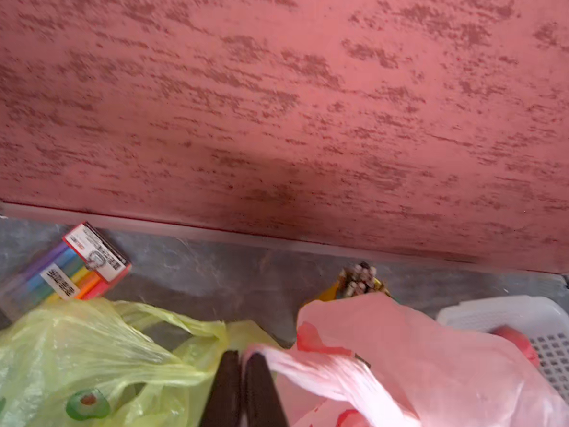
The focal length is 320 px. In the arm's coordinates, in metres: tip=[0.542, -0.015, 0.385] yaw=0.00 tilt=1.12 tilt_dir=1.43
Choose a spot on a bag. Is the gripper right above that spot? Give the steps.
Bag: at (62, 393)
Spot straight below the gripper: (162, 413)
Gap right in the image: about -0.101 m
Gap up in the image: about 0.015 m
Image right, in the arm's axes = (cos(yaw), sin(yaw)) = (cos(0.00), sin(0.00)) = (1.000, 0.000)
Image up, in the arm's axes = (-sin(yaw), cos(yaw)) = (0.000, 1.000)
Move = gap right * image right + gap up * image up = -0.101 * (1.000, 0.000) + 0.015 * (0.000, 1.000) = (-0.101, 0.015) m
Goal = tip + move = (0.542, -0.015) + (-0.101, 0.015) = (0.441, 0.000) m
Distance to move = sqrt((-0.101)^2 + 0.015^2) = 0.102 m
Lined up (within 0.02 m)? 0.102 >= 0.02, so no
